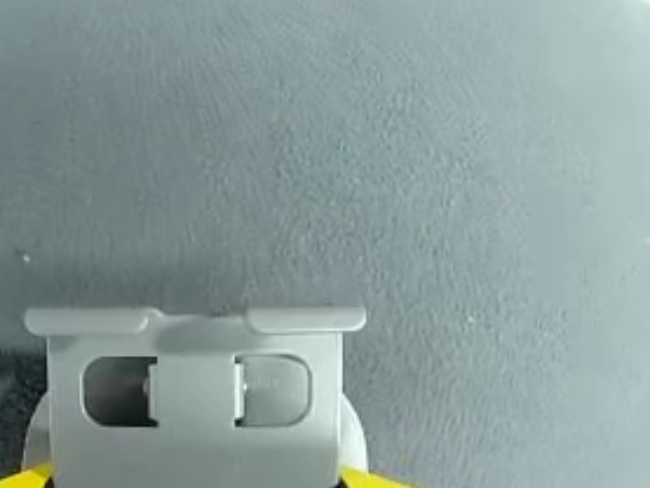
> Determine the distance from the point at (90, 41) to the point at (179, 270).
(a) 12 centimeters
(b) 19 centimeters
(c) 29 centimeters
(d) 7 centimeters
(d) 7 centimeters
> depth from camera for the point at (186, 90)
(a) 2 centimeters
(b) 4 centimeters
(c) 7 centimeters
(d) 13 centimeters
(d) 13 centimeters
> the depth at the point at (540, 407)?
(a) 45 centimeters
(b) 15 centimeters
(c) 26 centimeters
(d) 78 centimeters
(b) 15 centimeters
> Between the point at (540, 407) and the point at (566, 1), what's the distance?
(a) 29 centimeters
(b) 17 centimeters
(b) 17 centimeters
